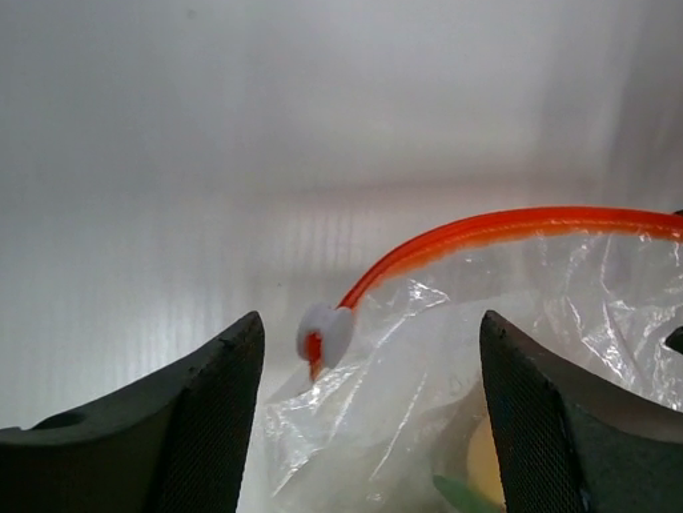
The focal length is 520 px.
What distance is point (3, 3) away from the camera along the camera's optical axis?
15.7cm

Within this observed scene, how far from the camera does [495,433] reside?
0.427 feet

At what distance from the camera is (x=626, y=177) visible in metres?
0.277

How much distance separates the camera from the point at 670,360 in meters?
0.336

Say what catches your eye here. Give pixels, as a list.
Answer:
- white slider [326, 332]

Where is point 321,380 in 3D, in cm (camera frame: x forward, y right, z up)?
(23.0, -0.8, -5.5)

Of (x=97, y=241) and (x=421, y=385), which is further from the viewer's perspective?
(x=421, y=385)

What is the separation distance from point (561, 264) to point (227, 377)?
21.6cm

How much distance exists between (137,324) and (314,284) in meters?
0.068

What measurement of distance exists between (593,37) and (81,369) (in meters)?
0.266

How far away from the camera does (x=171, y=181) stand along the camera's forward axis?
18.6cm

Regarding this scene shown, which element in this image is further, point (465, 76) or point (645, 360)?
point (645, 360)

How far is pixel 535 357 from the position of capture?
0.346ft

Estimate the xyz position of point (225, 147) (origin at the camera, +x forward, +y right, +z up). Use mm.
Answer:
(190, -41, 39)

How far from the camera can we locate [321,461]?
9.44 inches

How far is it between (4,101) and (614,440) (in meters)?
0.182

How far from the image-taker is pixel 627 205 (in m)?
0.283

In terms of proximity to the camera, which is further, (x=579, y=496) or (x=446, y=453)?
(x=446, y=453)
